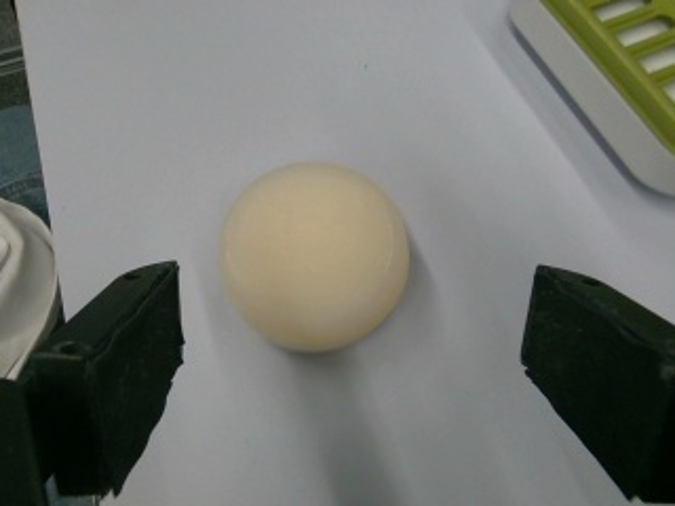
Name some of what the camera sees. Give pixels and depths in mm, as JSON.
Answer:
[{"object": "soap bar", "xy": [315, 254], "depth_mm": 146}, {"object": "slotted dish", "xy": [663, 95], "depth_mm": 173}]

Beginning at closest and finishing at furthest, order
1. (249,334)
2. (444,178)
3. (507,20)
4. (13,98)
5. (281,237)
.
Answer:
(281,237) → (249,334) → (444,178) → (507,20) → (13,98)

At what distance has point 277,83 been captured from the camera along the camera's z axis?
0.721 feet

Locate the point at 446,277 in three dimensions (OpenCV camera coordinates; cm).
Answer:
(4.2, 1.0, 18.3)

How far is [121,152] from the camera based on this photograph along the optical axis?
205 mm

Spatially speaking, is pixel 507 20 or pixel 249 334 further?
pixel 507 20

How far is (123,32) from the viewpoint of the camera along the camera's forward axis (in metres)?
0.233

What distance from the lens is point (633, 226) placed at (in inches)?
7.53

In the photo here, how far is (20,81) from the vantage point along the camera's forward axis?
99.5 cm

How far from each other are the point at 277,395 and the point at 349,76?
150mm

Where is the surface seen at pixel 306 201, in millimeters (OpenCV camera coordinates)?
(-11, -17, 155)

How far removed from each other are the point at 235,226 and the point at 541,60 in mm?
170

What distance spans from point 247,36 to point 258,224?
0.130 meters

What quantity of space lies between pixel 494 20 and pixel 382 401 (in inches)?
7.63

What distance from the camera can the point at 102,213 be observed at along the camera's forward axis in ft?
0.632

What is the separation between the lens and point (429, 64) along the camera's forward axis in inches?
8.80

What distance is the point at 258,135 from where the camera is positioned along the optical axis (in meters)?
0.208

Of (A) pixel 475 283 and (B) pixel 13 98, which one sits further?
(B) pixel 13 98
